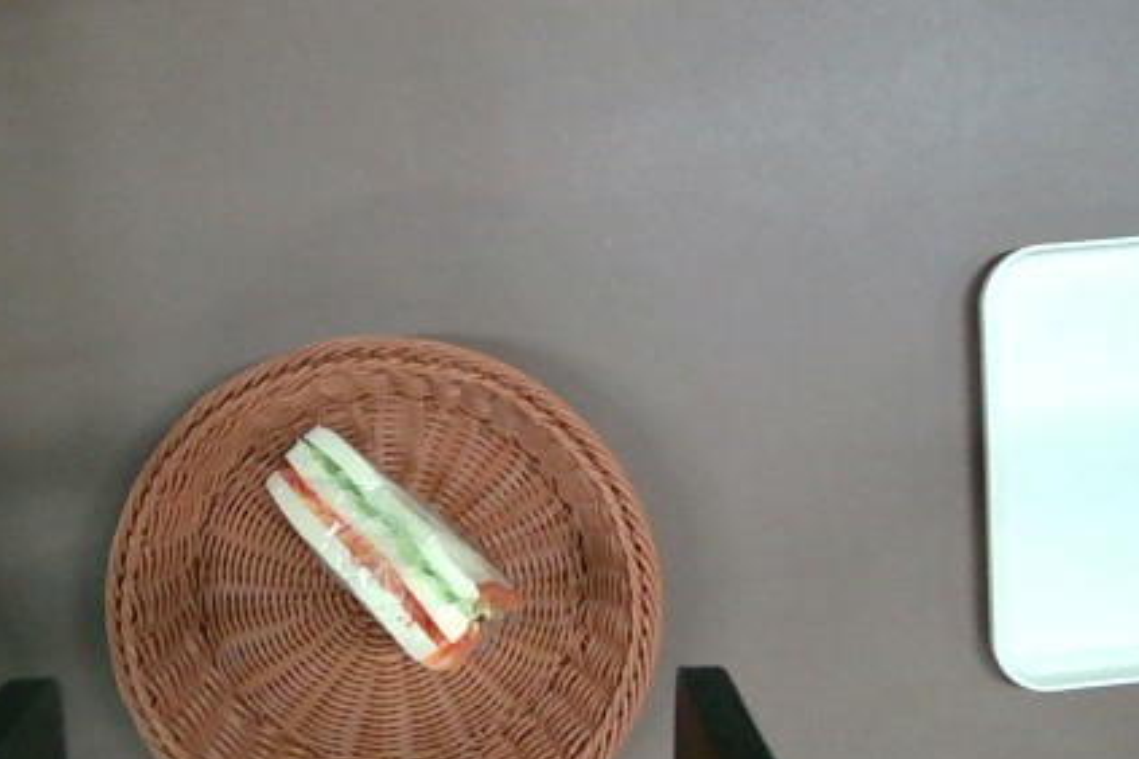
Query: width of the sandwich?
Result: Around 0.053 m across.
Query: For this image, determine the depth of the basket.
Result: Looks like 0.587 m.
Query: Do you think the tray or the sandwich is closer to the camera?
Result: I'd say the sandwich.
